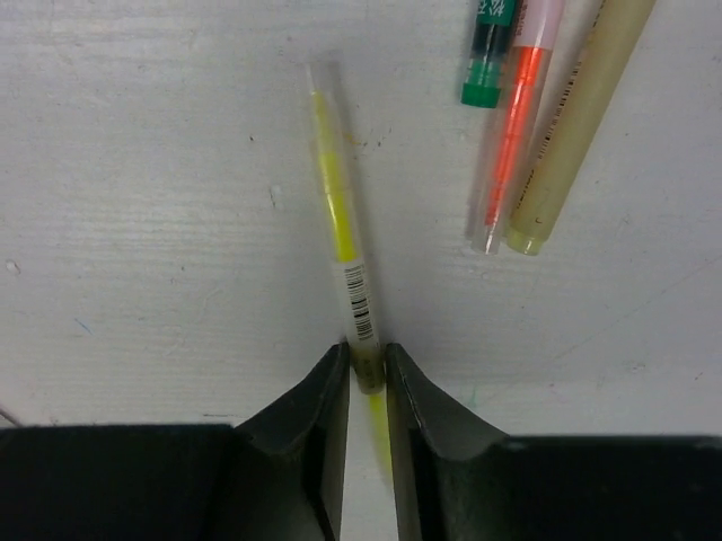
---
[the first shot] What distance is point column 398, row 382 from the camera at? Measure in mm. 108 millimeters
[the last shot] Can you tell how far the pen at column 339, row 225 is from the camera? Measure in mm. 127 millimeters
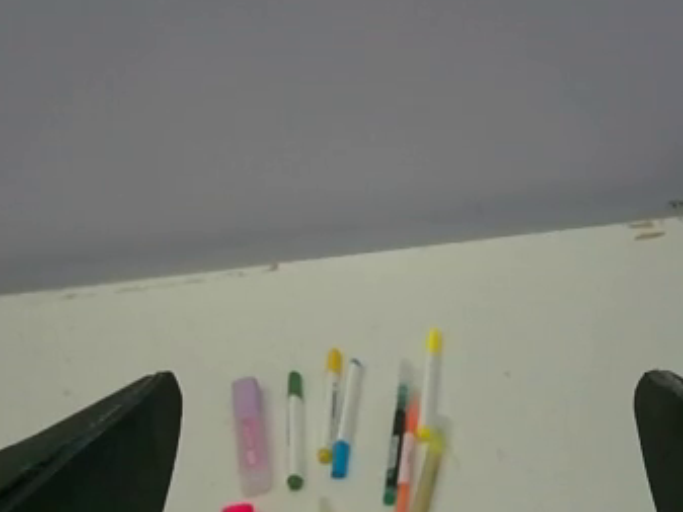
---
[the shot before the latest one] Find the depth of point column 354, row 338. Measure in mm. 141 millimeters
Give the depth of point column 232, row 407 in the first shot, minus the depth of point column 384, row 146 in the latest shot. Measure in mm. -660 millimeters
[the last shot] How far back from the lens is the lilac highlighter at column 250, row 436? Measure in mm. 695 millimeters
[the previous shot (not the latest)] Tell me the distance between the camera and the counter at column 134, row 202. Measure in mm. 129 millimeters
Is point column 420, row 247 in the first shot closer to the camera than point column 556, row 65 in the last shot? yes
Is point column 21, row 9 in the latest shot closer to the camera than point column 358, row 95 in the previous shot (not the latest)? no
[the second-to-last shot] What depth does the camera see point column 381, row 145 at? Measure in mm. 122 millimeters
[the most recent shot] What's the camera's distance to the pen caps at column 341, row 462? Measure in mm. 654 millimeters
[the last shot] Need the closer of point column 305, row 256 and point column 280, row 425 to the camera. point column 280, row 425
